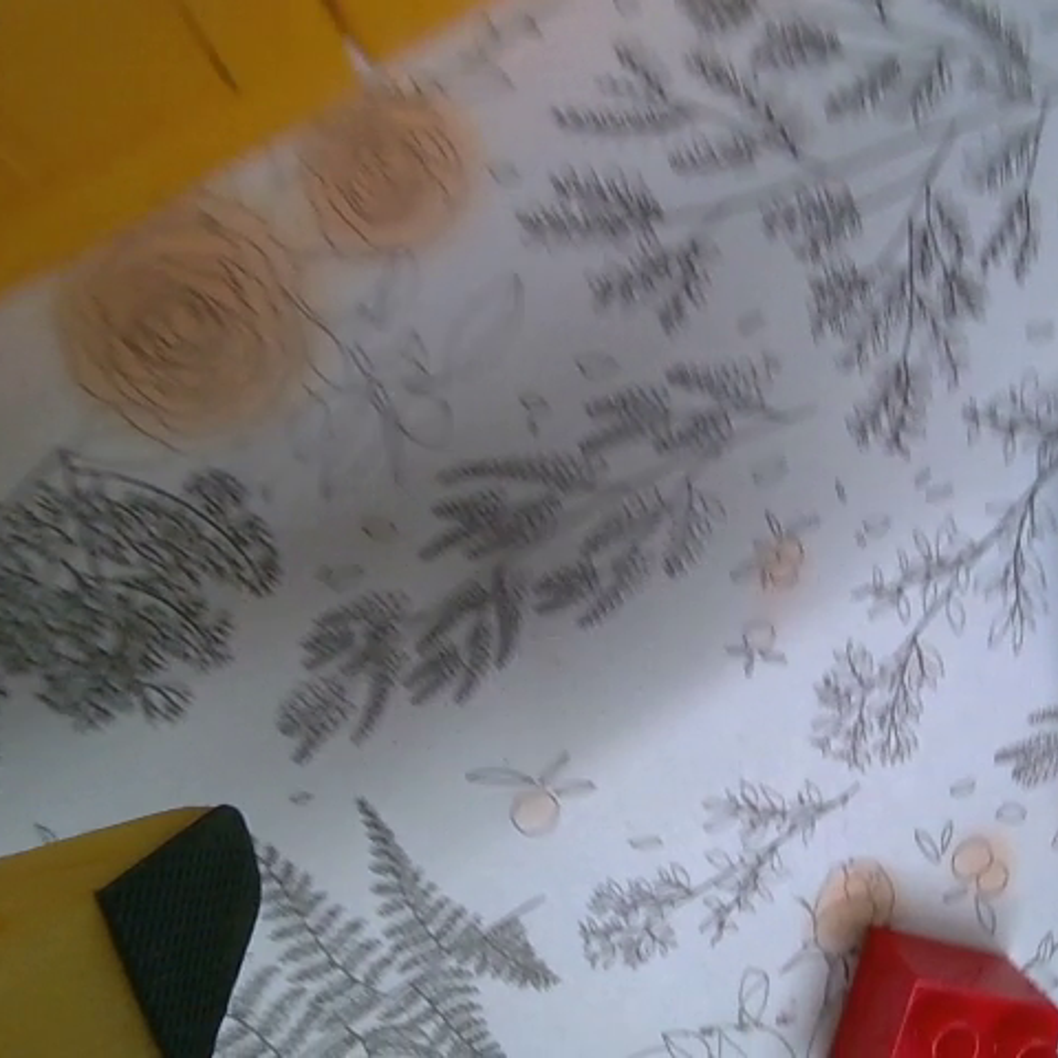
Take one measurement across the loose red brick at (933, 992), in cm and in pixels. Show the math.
Physical size ≈ 3.5 cm
Edge pixels: (847, 992), (1041, 992)
Size in pixels = 1041 - 847 = 194 px
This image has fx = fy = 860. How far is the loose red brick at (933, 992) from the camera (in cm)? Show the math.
Depth = focal length * physical size / size in pixels = 860 * 3.5 / 194 = 15.5 cm
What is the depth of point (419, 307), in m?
0.15
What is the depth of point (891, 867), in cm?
16.7
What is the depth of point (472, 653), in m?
0.15
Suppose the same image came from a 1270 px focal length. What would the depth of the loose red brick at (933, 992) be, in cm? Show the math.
Depth = focal length * physical size / size in pixels = 1270 * 3.5 / 194 = 22.9 cm
